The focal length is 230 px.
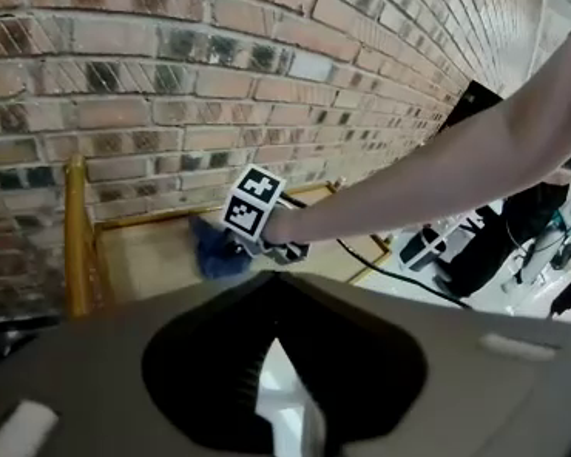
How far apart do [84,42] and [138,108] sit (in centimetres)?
13.2

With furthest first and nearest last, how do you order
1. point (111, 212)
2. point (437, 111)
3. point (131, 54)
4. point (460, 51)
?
1. point (437, 111)
2. point (460, 51)
3. point (111, 212)
4. point (131, 54)

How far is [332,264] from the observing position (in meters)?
0.566

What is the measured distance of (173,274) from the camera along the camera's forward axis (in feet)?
1.329

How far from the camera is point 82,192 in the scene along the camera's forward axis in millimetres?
270

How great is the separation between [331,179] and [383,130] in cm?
29.2

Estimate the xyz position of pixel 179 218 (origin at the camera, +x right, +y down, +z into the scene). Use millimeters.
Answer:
(-222, -14, 469)

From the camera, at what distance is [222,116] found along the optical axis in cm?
39.8

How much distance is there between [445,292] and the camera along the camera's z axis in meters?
1.614

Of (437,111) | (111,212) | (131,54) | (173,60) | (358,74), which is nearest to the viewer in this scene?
(131,54)

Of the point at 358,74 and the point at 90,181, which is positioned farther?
the point at 358,74

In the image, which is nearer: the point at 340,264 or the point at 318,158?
the point at 340,264

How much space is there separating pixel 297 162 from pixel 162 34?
50.9cm

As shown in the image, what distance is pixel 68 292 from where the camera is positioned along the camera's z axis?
20.4 centimetres

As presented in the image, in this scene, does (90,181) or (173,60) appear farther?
(90,181)

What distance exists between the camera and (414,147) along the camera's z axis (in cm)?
124.8

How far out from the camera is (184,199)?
0.540 metres

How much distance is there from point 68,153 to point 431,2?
936mm

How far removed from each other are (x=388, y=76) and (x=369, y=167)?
527 millimetres

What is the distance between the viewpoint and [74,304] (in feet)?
0.652

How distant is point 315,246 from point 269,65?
420mm

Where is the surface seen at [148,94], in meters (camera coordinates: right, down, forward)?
(-0.214, -0.198, 0.284)

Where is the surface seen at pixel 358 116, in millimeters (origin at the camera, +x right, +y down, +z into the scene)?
(238, -340, 657)
